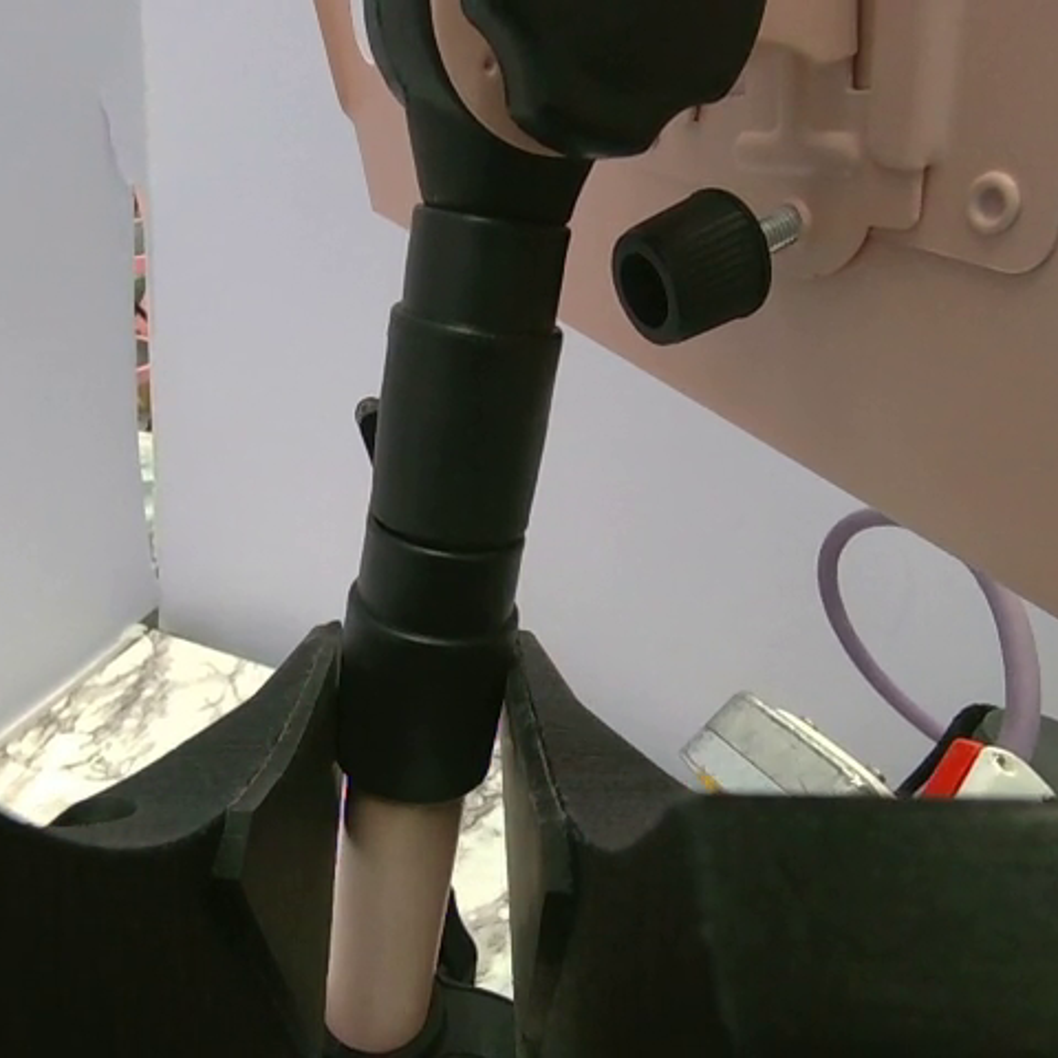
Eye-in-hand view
> If the image were cropped to keep only x >= width / 2, would the black knob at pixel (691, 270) be cut out?
No
> If the arm adds an item to the left end of the row formed by the black knob and the pale pink tube, which one does it go next to, the pale pink tube or the black knob?
The pale pink tube
